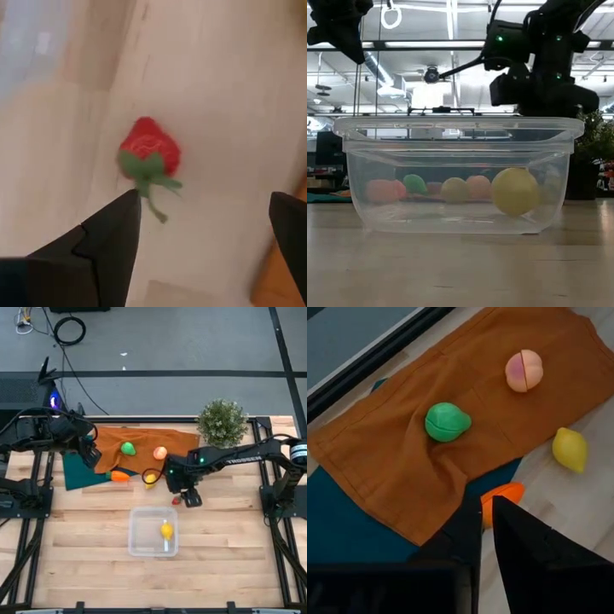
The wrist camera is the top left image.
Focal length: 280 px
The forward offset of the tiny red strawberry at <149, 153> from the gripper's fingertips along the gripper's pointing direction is 2.9 cm.
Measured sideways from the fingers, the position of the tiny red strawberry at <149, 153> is 2.3 cm to the left.
